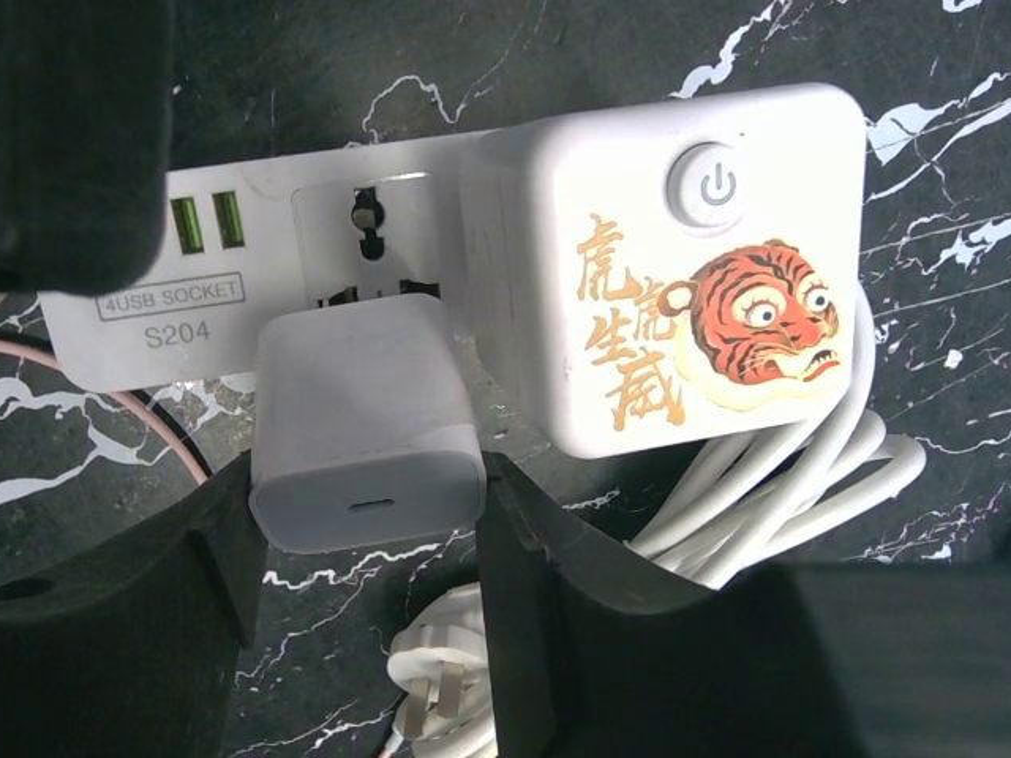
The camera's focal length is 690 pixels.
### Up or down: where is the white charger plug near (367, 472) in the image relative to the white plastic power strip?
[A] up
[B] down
B

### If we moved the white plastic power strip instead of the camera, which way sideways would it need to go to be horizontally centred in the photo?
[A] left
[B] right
B

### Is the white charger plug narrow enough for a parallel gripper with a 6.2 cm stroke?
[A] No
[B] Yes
B

